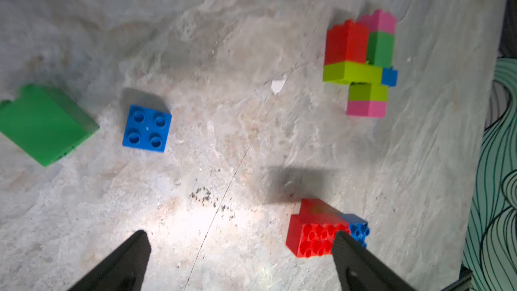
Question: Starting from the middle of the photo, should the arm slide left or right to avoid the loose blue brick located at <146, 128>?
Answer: Right

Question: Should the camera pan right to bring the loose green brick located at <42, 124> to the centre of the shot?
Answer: No

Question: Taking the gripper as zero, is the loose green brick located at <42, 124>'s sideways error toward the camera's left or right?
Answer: Left

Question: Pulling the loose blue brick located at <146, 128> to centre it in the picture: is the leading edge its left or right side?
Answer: Right

